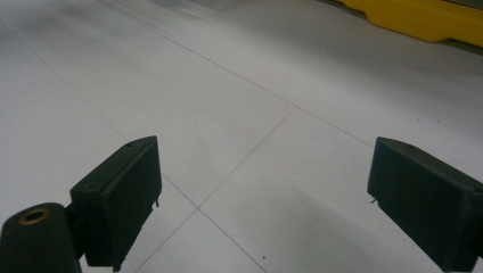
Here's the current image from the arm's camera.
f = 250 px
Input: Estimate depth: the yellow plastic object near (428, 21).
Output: About 18.4 centimeters.
